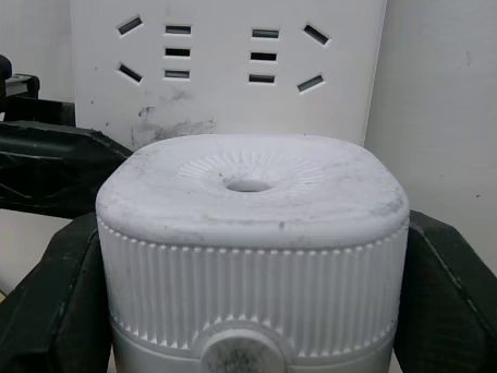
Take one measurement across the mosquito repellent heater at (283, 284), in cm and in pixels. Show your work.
Actual span ~ 5.0 cm
Edges: (107, 284), (401, 284)
Apparent span = 401 - 107 = 294 px
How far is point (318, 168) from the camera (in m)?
0.086
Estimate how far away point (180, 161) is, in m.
0.092
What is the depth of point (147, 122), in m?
0.119
